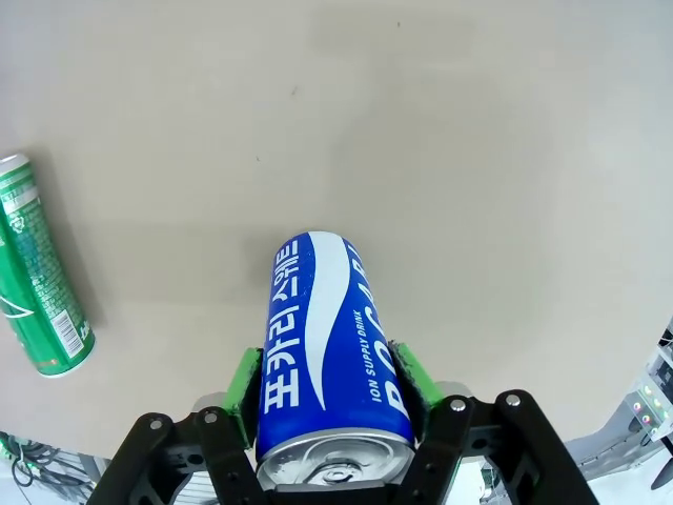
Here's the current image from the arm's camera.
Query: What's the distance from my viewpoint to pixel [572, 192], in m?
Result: Estimated at 0.210 meters.
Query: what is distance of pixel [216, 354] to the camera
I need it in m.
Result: Maybe 0.248 meters.
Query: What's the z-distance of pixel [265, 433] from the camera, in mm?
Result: Roughly 99 millimeters from the viewpoint.
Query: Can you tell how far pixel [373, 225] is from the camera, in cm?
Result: I'd say 21.2 centimeters.
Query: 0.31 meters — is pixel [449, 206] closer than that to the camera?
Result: yes
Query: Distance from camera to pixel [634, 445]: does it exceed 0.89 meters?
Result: yes
